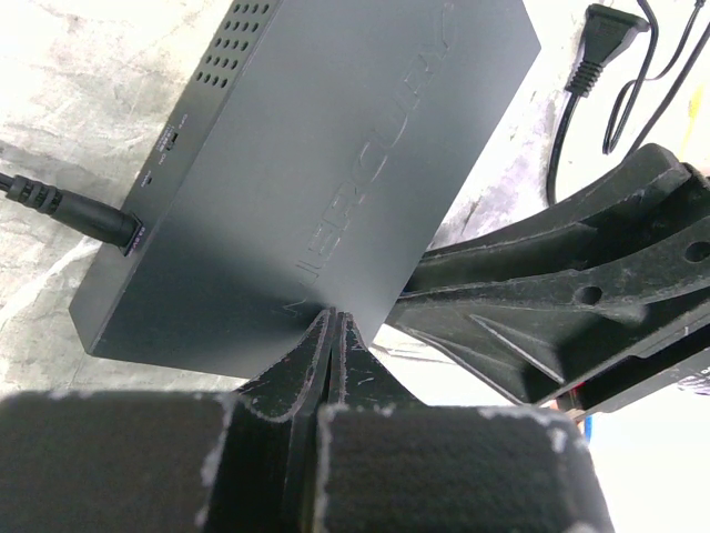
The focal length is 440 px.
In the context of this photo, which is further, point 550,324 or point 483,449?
point 550,324

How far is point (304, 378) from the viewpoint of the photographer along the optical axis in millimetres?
88

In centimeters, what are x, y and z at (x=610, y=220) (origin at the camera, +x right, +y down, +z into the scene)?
(10.0, -1.9, 16.7)

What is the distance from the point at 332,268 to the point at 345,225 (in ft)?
0.049

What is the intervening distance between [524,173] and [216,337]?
199 millimetres

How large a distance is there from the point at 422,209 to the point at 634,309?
0.081m

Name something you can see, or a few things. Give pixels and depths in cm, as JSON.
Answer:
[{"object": "two-prong plug", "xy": [604, 34], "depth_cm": 21.8}, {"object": "black lead", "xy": [68, 208], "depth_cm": 9.7}]

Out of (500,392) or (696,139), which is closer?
(500,392)

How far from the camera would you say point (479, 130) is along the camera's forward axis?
0.538ft

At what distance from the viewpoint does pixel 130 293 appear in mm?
104

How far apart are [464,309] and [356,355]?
3.29 inches

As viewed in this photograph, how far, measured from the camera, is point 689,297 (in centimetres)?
13.8

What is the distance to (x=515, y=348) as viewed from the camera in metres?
0.177

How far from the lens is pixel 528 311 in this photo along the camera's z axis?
16.8 centimetres

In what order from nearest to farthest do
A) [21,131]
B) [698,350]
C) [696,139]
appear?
[21,131] < [698,350] < [696,139]

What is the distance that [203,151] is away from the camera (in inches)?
3.98

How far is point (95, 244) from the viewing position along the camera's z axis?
118mm

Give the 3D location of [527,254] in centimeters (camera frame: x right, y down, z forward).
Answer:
(7.3, -0.6, 18.1)
